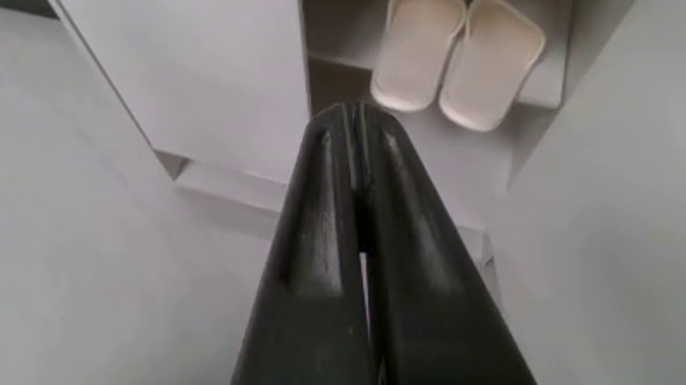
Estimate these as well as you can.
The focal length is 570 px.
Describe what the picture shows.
A black two-fingered gripper points toward a white cabinet with a pair of pale slippers sticking out of an open shelf, above a light grey floor.

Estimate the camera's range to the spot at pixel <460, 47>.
60 centimetres

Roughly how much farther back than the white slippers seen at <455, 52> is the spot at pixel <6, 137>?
38 centimetres

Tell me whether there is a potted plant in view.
No, there is no potted plant in view.

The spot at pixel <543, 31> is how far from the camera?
58 centimetres

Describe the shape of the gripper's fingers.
Long and tapered, narrowing toward the tips

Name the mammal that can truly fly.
The bat

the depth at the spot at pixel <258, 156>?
80 centimetres

